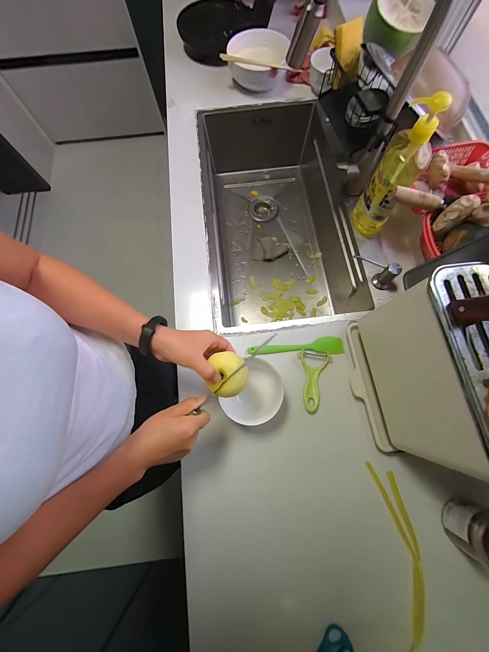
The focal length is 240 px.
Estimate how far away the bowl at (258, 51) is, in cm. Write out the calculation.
Edges: (226, 47), (289, 47)
Physical size ~ 20.2 cm
Size in the image = 289 - 226 = 63 px
Distance from the camera = focal length * physical size / size in the image = 240 * 20.2 / 63 = 77.0 cm
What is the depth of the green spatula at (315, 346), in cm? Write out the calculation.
Edges: (249, 347), (343, 347)
Physical size ~ 21.1 cm
Size in the image = 343 - 249 = 94 px
Distance from the camera = focal length * physical size / size in the image = 240 * 21.1 / 94 = 53.9 cm
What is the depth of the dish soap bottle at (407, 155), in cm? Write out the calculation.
Edges: (444, 90), (361, 235)
Physical size ~ 35.4 cm
Size in the image = sqrt((444 - 361)**2 + (235 - 90)**2) = 167 px
Distance from the camera = focal length * physical size / size in the image = 240 * 35.4 / 167 = 50.9 cm
